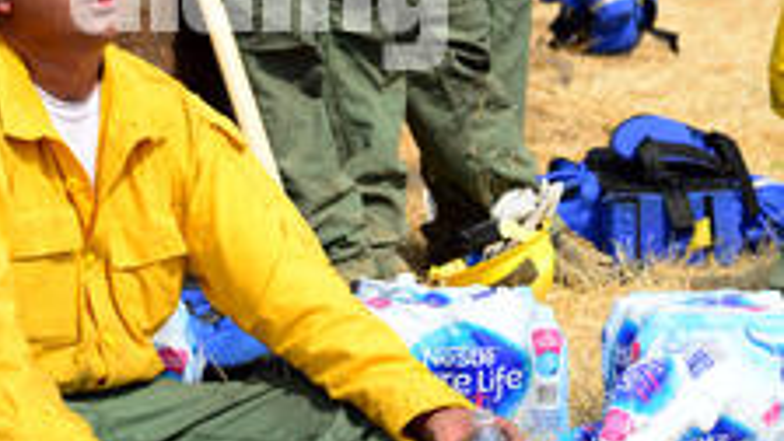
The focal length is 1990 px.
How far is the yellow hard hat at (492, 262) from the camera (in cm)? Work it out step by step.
Opposite edges: (428, 271), (553, 284)
Real size ≈ 36.1 cm
Size in pixels = √((553 − 428)² + (284 − 271)²) = 126 px
Distance from the camera = focal length × real size ÷ size in pixels = 1990 × 36.1 ÷ 126 = 570.2 cm
